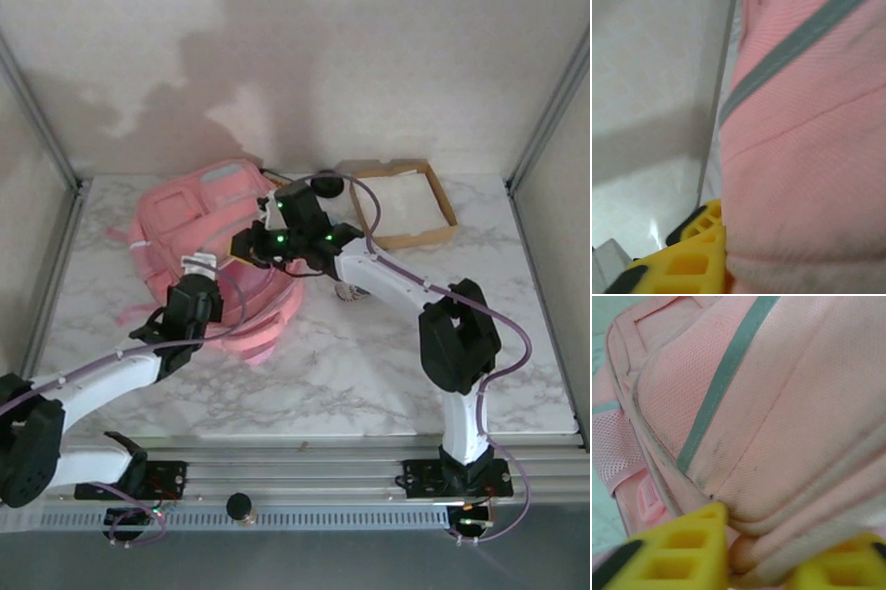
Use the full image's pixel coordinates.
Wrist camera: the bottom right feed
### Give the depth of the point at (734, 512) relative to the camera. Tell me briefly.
About 8.5 cm from the camera.

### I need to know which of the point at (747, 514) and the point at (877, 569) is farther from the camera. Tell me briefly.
The point at (747, 514).

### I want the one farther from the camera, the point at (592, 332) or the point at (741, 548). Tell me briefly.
The point at (592, 332), I'd say.

